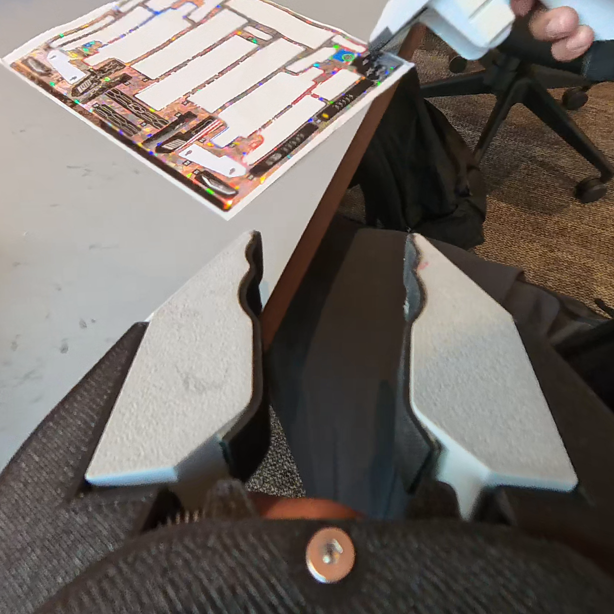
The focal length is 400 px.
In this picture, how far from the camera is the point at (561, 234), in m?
Approx. 0.974m
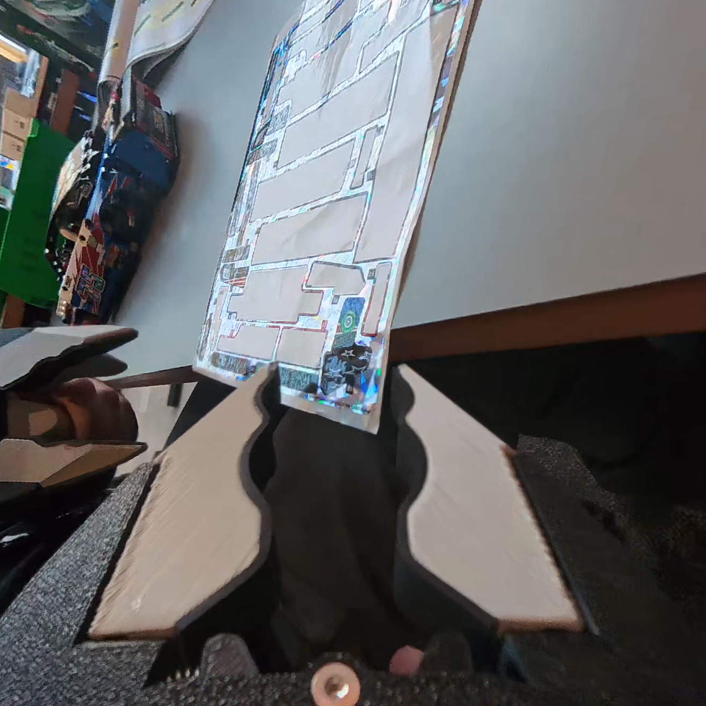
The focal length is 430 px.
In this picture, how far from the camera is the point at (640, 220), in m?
Approx. 0.095m
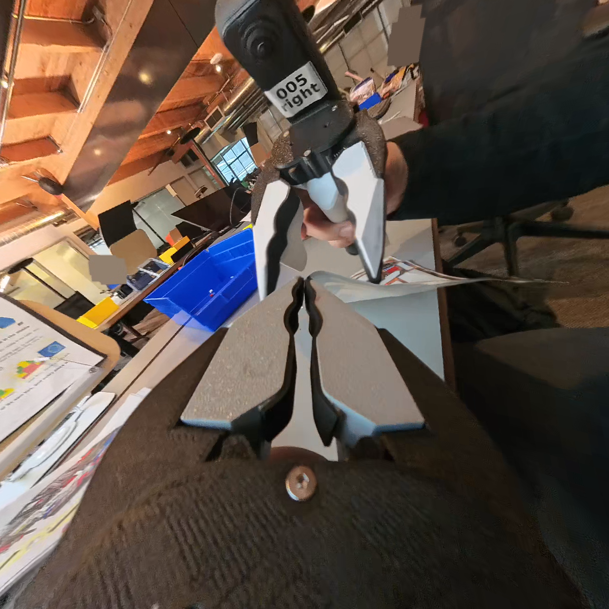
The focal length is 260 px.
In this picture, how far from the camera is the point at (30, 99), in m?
Approx. 3.709m
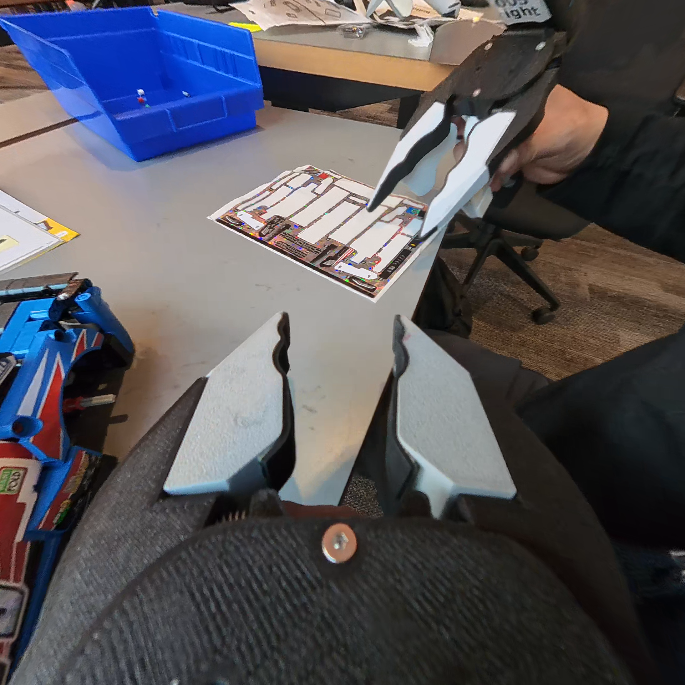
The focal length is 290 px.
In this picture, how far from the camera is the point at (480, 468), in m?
Approx. 0.066m
